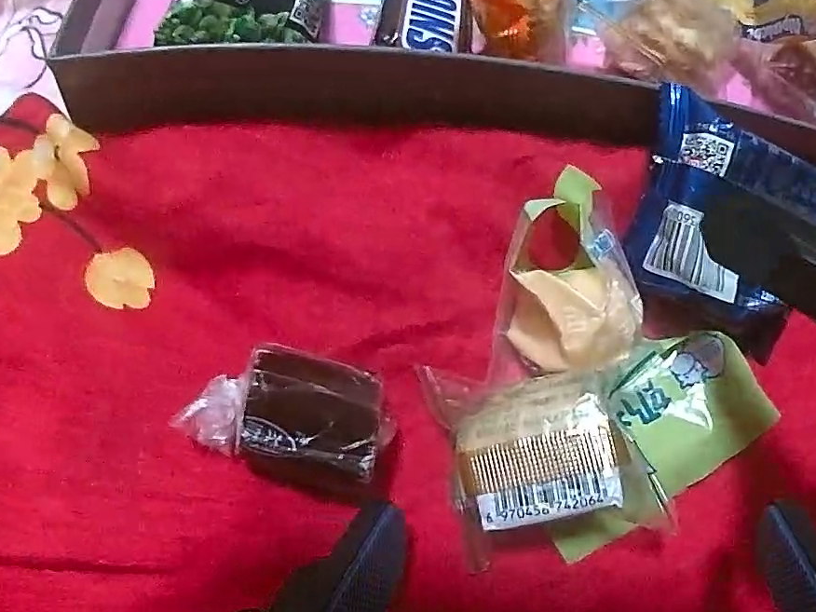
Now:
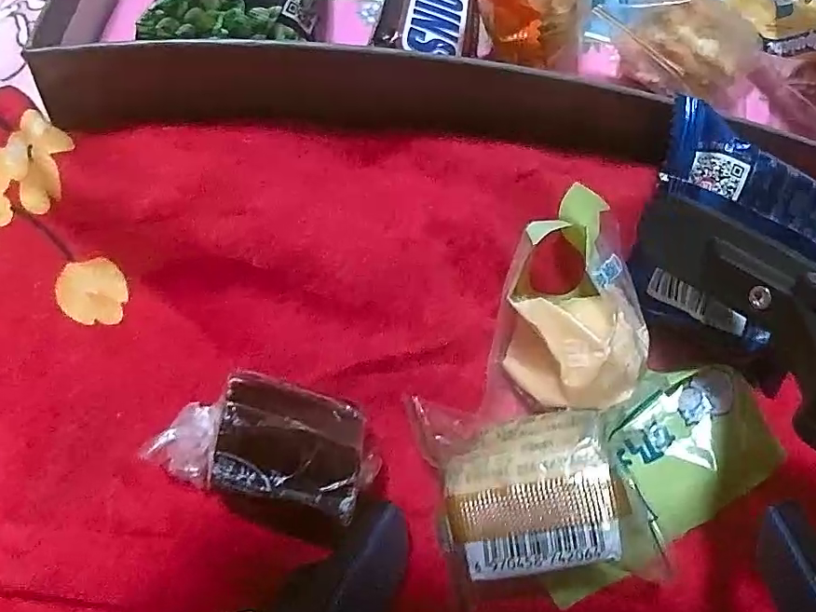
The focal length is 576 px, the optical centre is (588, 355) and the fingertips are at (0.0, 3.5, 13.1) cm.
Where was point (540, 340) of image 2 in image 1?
[541, 308]
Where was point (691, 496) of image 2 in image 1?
[688, 454]
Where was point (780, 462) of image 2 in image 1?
[772, 422]
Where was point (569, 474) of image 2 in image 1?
[572, 426]
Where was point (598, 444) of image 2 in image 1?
[597, 399]
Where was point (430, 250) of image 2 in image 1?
[436, 231]
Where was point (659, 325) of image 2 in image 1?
[652, 295]
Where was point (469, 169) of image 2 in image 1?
[468, 156]
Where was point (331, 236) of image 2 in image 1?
[342, 221]
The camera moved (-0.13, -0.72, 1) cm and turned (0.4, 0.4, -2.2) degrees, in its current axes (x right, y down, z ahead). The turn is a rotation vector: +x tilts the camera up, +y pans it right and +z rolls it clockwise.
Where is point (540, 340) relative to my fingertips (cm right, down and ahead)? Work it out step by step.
Match in image 1: (541, 308)
Lens distortion: small
With the camera's turn undone = (541, 308) rotated by (-0.4, -0.4, 2.2) degrees = (539, 310)
Disparity in y = 310 - 340 = -30 px
Pixels from centre = 310 - 355 = -45 px
Depth = (focal length * move down - pixels from centre * move ahead) / disparity = (576 * (-0.72) - (-45) * 1) / (-30) = (-414.72 - (-45)) / (-30) = -369.72 / (-30) = 12.3 cm
Right of the camera = (x - centre x) * depth / focal length = (540 - 588) * 12.3 / 576 = -1.0 cm
Down from the camera = (y - centre y) * depth / focal length = (340 - 355) * 12.3 / 576 = -0.3 cm
Offset = (right, down, depth) - fingertips = (-1.0, -0.3, 12.3) - (0.0, 3.5, 13.1) = (-1.0, -3.8, -0.8) cm
Between the fingers? no
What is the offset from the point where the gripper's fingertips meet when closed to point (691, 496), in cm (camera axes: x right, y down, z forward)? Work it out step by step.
Match in image 1: (688, 454)
Lens distortion: too large to triangulate
Depth ~ 14.2 cm
Right of the camera = (x - centre x) * depth / focal length = (691 - 588) * 14.2 / 576 = 2.5 cm
Down from the camera = (y - centre y) * depth / focal length = (496 - 355) * 14.2 / 576 = 3.5 cm
Offset = (right, down, depth) - fingertips = (2.5, 3.5, 14.2) - (0.0, 3.5, 13.1) = (2.5, 0.0, 1.1) cm
Between the fingers? maybe
